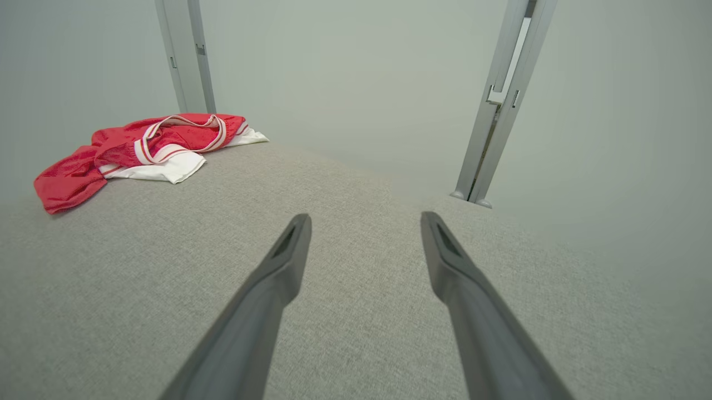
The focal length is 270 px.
Of the pair the jersey at (72, 178) and the surface at (664, 138), the one farther out is the surface at (664, 138).
From the viewpoint of this photo, the surface at (202, 50) is 100cm away.
From the surface at (202, 50) to the surface at (636, 302) it is 130cm.
The 3D distance between the jersey at (72, 178) and the surface at (194, 232) comes to 21cm.
The z-distance from the camera to the surface at (173, 14) is 90cm.
In camera coordinates, the surface at (479, 140) has a depth of 64cm.
